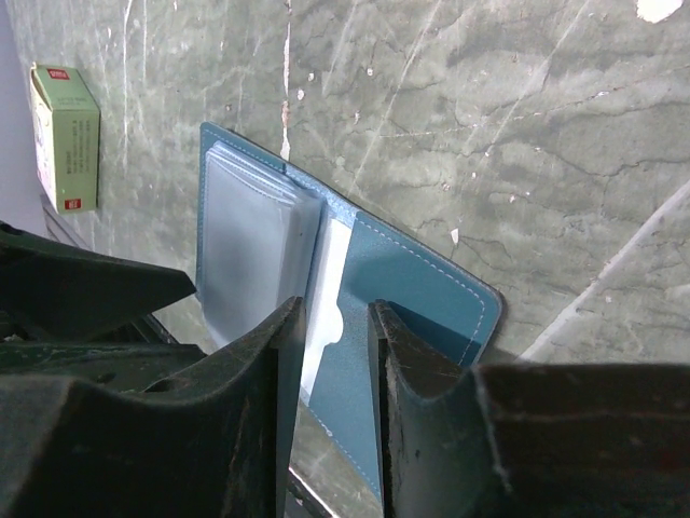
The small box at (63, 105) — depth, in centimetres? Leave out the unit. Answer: 31.1
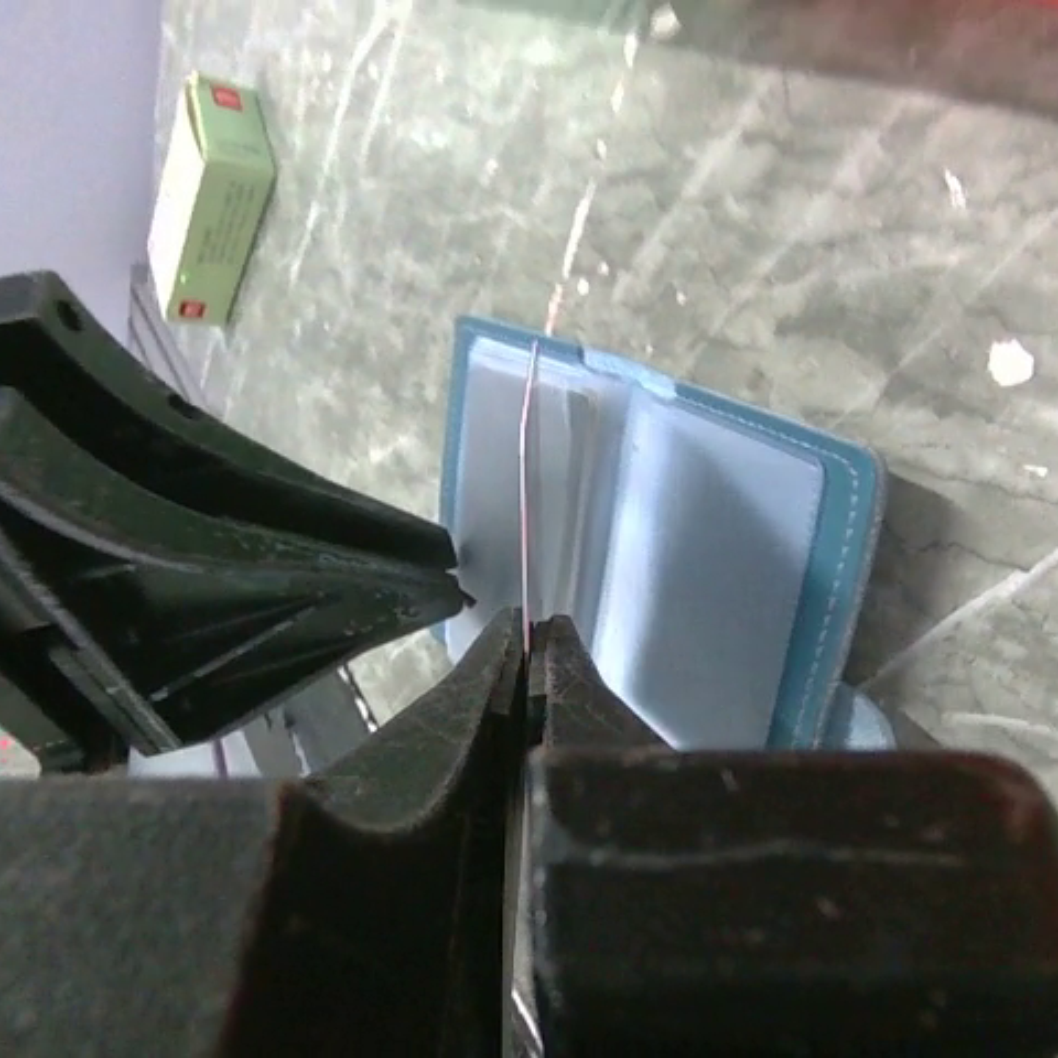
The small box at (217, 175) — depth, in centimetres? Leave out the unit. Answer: 38.6
